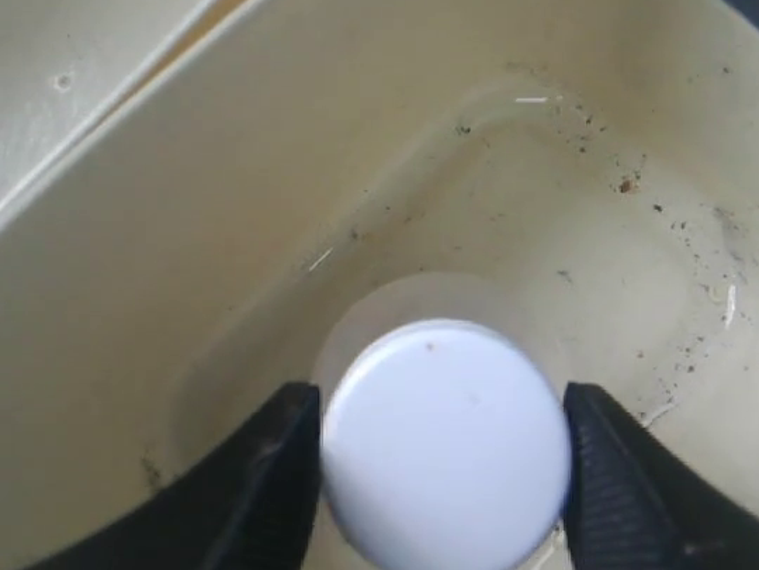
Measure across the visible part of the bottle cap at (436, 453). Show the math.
True size ≈ 3.7 cm
Edge pixels: (321, 453), (569, 453)
Apparent size = 569 - 321 = 248 px
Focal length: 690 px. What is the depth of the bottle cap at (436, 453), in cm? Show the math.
Depth = focal length · true size / apparent size = 690 · 3.7 / 248 = 10.3 cm
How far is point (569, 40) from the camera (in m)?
0.246
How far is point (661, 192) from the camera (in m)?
0.278
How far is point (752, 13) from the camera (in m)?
0.190
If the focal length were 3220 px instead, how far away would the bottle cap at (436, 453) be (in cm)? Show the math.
Depth = focal length · true size / apparent size = 3220 · 3.7 / 248 = 48.0 cm
